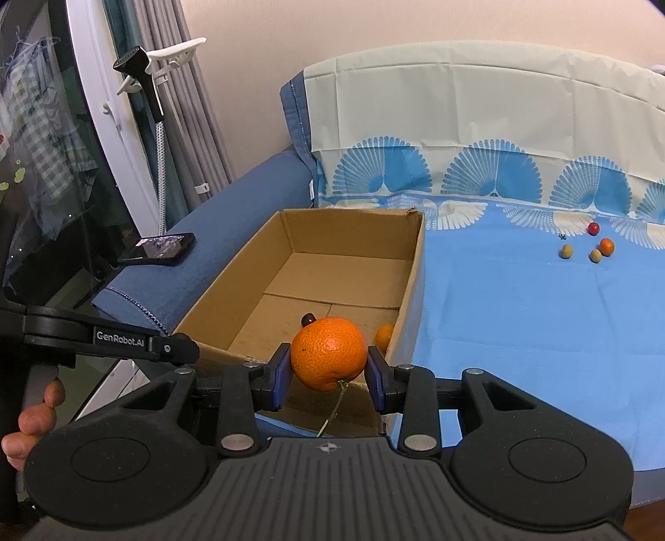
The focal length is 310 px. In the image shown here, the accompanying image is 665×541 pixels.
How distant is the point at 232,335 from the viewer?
48.6cm

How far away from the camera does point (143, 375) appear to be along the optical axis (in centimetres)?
106.5

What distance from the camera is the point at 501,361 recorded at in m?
0.384

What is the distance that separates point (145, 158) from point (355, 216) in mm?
945

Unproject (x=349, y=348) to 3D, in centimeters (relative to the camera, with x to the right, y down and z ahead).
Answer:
(0.8, 2.8, 12.3)

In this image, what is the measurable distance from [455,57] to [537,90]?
0.218m

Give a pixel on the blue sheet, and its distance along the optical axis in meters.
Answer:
(520,316), 0.434 meters

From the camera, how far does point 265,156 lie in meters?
1.123

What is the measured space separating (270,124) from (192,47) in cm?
44.5

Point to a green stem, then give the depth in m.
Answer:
[334, 410], 0.309 m

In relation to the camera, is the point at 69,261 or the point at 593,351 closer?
the point at 593,351

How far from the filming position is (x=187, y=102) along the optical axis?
916 millimetres

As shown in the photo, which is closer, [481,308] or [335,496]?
[335,496]

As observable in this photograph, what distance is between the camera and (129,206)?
104.8cm

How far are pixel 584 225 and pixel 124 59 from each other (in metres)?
1.291

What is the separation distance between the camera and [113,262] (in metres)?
1.881

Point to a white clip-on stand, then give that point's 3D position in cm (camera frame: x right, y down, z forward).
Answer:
[154, 79], at (-52.2, -59.5, 67.6)

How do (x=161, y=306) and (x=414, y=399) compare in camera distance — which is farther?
(x=161, y=306)

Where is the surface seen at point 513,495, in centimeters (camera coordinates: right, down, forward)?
(3.2, 3.7, 3.7)

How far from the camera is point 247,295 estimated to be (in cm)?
52.2
